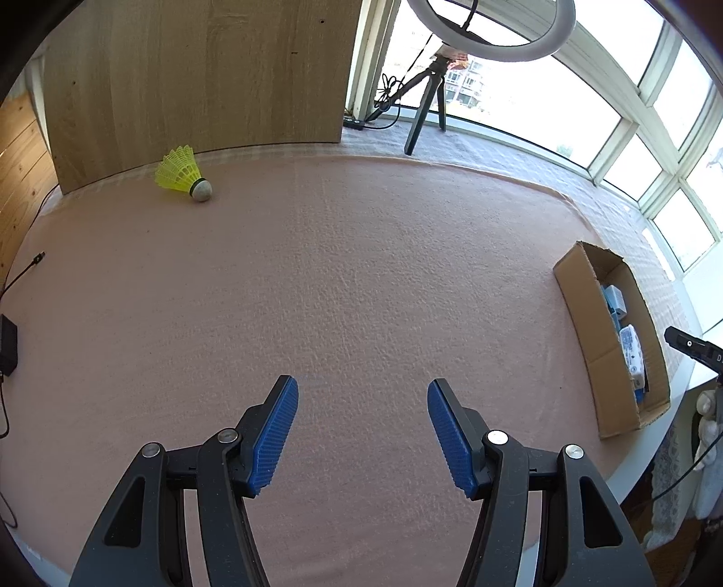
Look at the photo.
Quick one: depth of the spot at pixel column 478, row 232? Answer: 0.362 m.
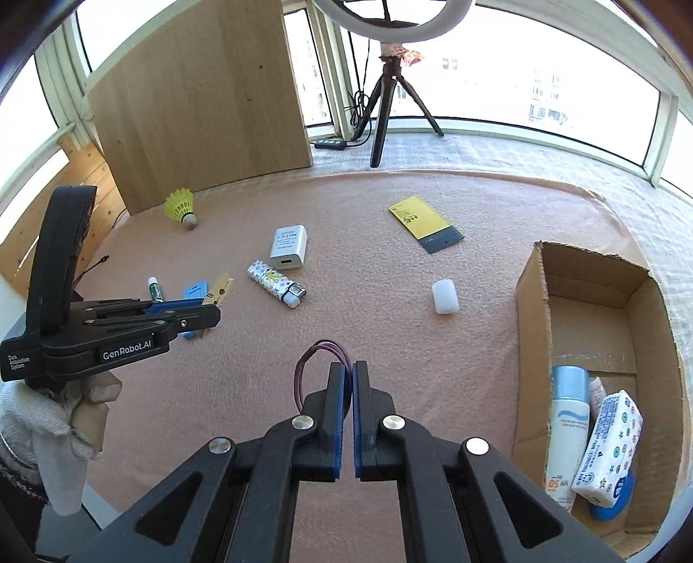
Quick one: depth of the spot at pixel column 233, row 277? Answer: 0.298 m.
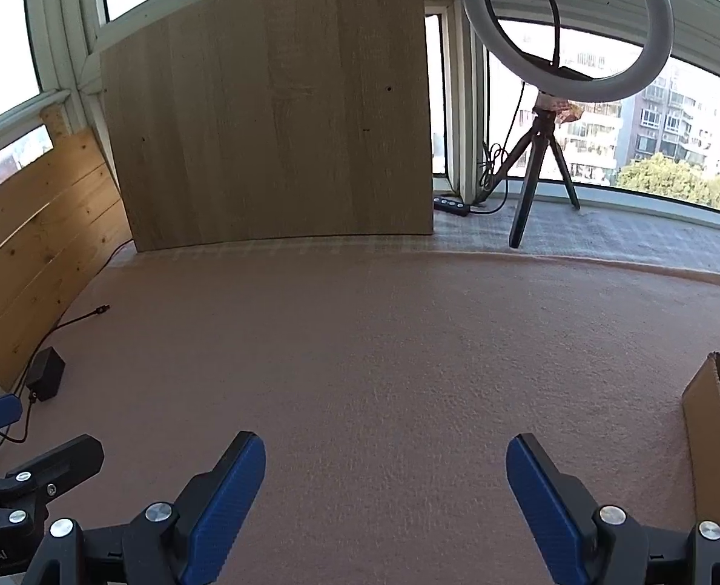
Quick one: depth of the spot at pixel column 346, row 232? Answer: 0.534 m.
